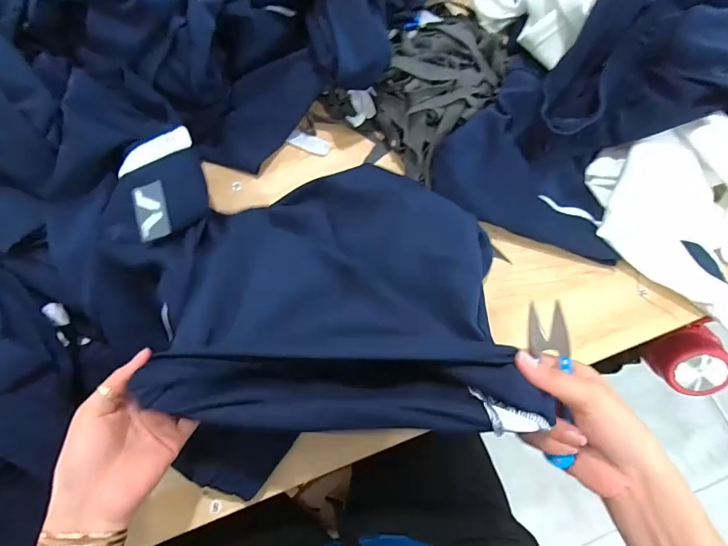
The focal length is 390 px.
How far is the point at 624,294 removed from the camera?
430 millimetres

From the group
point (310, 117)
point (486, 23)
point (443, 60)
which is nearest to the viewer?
point (443, 60)

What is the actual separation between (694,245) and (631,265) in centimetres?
6.1

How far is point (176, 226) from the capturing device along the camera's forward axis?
392 mm

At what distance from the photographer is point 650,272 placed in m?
0.43

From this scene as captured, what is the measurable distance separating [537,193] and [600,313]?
0.15m

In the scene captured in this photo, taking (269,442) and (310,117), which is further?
(310,117)

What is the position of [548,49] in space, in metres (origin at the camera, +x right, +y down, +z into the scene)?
(0.227, -0.276, 0.478)

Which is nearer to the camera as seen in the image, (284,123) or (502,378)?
(502,378)

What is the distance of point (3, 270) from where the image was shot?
380 millimetres

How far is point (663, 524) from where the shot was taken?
24.8 centimetres

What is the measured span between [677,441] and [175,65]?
57.53 inches

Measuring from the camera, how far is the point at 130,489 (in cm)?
27.9

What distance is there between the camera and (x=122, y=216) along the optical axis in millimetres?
377

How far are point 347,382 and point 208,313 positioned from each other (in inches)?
5.19

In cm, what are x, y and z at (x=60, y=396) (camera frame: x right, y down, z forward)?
(-27.9, 11.4, 35.6)

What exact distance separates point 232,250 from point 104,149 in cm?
17.0

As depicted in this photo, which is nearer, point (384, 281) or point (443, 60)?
point (384, 281)

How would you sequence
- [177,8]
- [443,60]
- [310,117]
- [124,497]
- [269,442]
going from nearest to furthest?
[124,497] → [269,442] → [177,8] → [443,60] → [310,117]

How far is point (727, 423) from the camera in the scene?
1.09m

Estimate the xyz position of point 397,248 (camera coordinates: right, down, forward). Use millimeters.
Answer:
(34, -25, 387)

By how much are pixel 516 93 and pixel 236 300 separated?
393 mm

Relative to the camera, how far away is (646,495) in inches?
9.97
